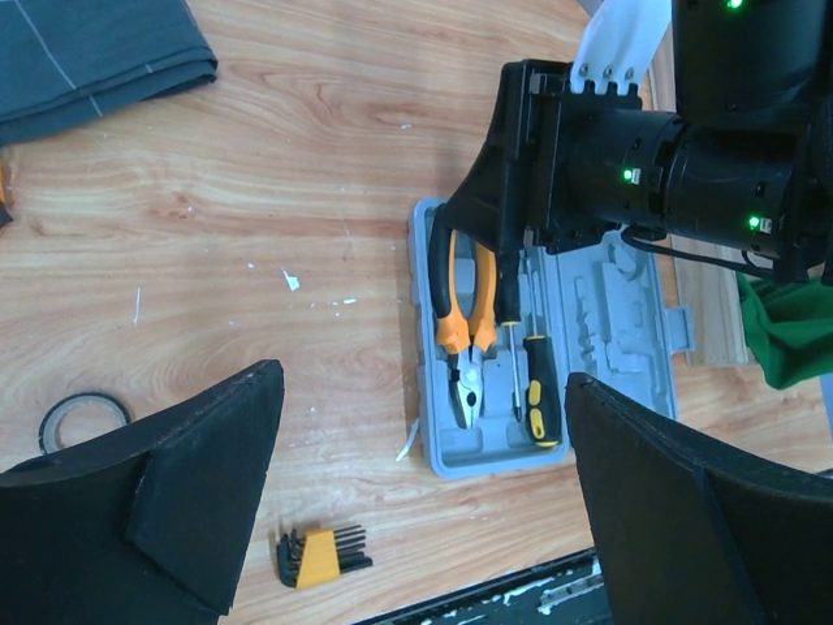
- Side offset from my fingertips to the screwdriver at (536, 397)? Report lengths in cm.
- The TCP must translate sideways to align with the screwdriver at (536, 397), by 8.3 centimeters to the right.
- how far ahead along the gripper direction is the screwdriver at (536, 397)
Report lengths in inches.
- Projected onto the approach axis, the distance from the fingertips to the screwdriver at (536, 397) comes to 4.8 inches.
